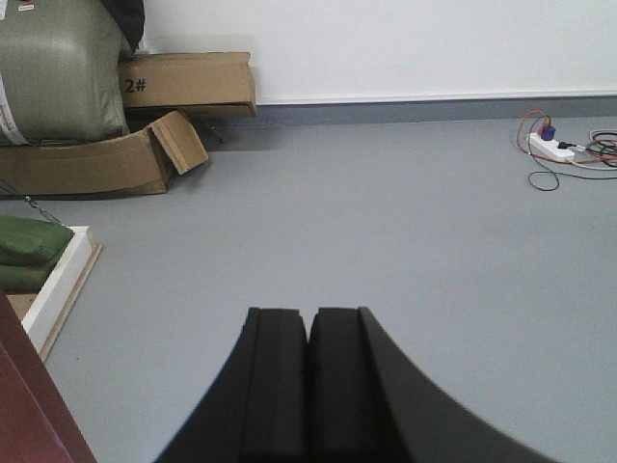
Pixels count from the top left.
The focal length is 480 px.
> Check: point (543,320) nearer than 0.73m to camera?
No.
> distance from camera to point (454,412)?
About 0.09m.
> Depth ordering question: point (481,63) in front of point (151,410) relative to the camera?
No.
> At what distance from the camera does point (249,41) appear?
About 2.07m.
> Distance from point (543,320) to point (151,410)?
About 1.03m.
